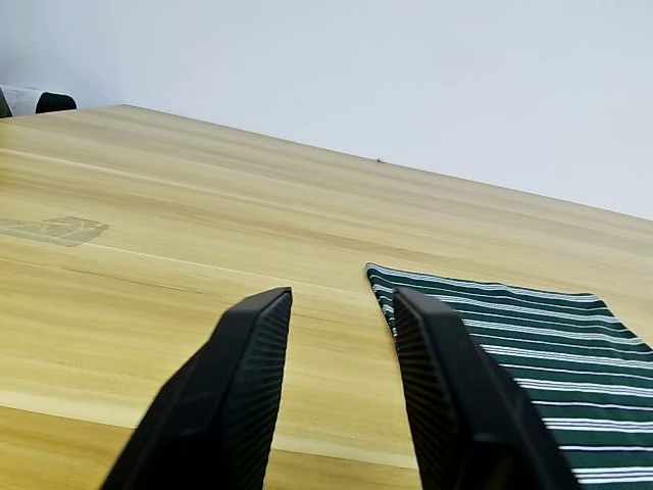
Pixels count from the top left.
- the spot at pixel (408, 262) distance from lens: 39.3 centimetres
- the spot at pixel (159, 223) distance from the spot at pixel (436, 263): 33.5 centimetres
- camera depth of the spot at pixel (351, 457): 17.5 centimetres
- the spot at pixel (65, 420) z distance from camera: 16.0 centimetres
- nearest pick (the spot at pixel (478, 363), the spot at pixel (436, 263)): the spot at pixel (478, 363)
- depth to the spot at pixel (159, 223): 33.7 centimetres
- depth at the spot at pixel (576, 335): 32.0 centimetres
